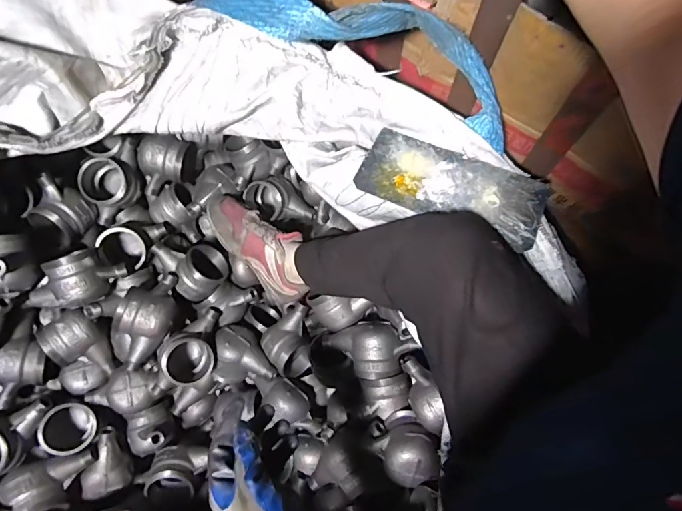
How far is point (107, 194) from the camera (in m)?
0.728
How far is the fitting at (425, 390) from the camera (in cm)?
60.5
